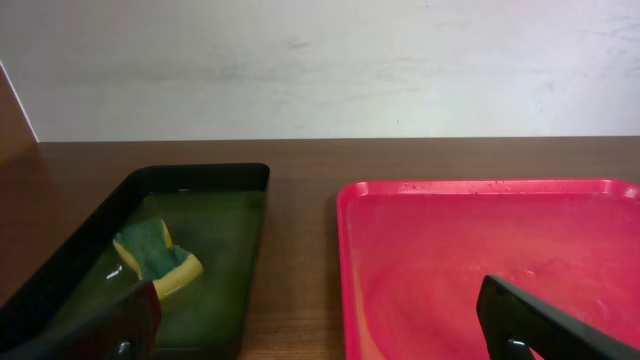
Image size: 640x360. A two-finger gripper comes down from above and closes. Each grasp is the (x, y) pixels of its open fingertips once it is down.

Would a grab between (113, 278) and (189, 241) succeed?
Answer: Yes

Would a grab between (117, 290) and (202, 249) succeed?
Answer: Yes

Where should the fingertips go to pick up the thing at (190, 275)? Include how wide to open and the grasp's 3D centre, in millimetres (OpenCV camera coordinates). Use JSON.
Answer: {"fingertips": [[125, 280], [186, 246]], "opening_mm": 65, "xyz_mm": [-166, 83, 330]}

